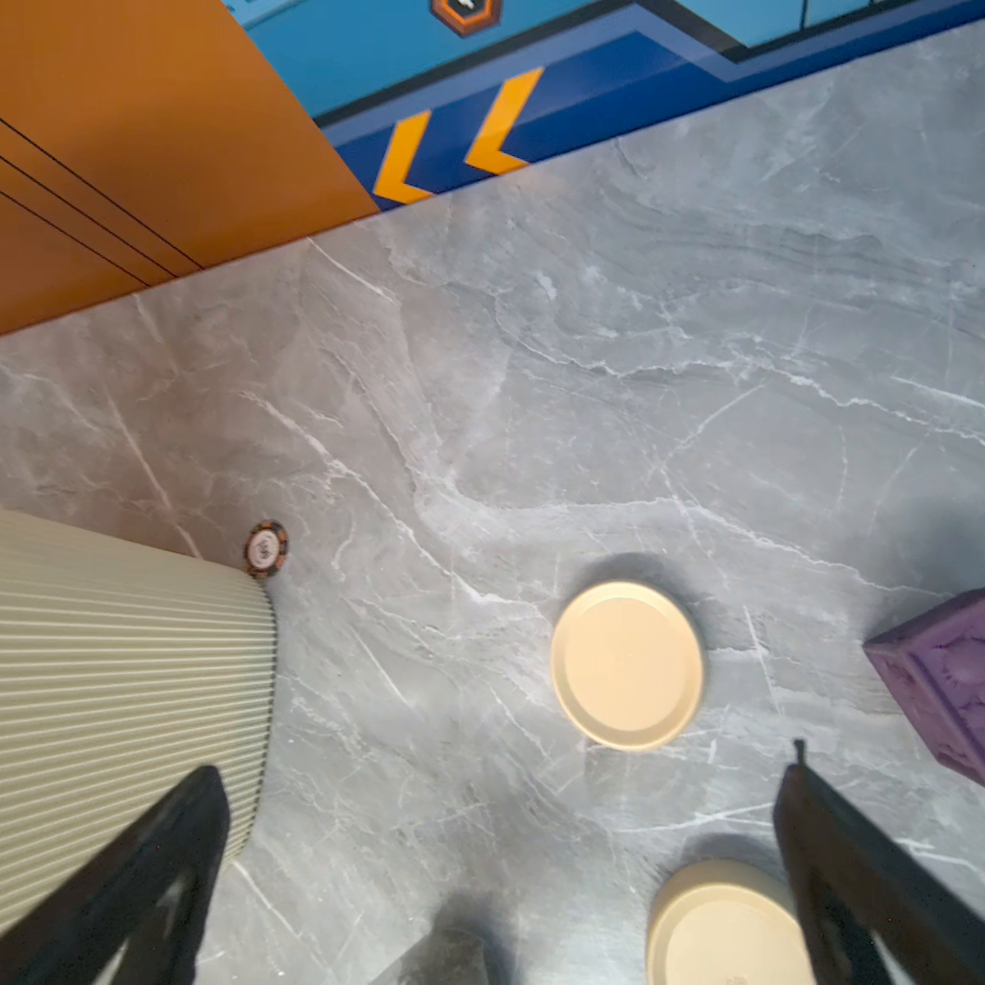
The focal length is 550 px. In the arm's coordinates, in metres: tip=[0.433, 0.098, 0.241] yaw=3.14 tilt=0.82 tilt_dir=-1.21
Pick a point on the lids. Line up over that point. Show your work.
Lids: pixel (627, 664)
Where the gripper would land: (646, 704)
Offset right in the image ~ -0.008 m
Offset up in the image ~ 0.018 m
Image right, in the arm's axes = (cos(yaw), sin(yaw)) = (cos(3.14), sin(3.14)) = (-1.000, 0.002)
Image up, in the arm's axes = (-sin(yaw), cos(yaw)) = (-0.002, -1.000)
Move = offset right * image right + offset up * image up = -0.008 * (-1.000, 0.002) + 0.018 * (-0.002, -1.000) = (0.008, -0.018) m
Target = tip + move = (0.433, 0.098) + (0.008, -0.018) = (0.441, 0.080) m
Length of the move = sqrt(0.008**2 + (-0.018)**2) = 0.01970 m
Lined up before moving (within 0.02 m)? 0.01970 < 0.02, so yes
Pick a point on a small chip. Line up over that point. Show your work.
Small chip: pixel (266, 549)
Where the gripper would land: (646, 704)
Offset right in the image ~ -0.274 m
Offset up in the image ~ 0.092 m
Image right, in the arm's axes = (cos(yaw), sin(yaw)) = (cos(3.14), sin(3.14)) = (-1.000, 0.002)
Image up, in the arm's axes = (-sin(yaw), cos(yaw)) = (-0.002, -1.000)
Move = offset right * image right + offset up * image up = -0.274 * (-1.000, 0.002) + 0.092 * (-0.002, -1.000) = (0.274, -0.093) m
Target = tip + move = (0.433, 0.098) + (0.274, -0.093) = (0.707, 0.005) m
Length of the move = sqrt(0.274**2 + (-0.093)**2) = 0.289 m
Lined up before moving (within 0.02 m)? 0.289 >= 0.02, so no
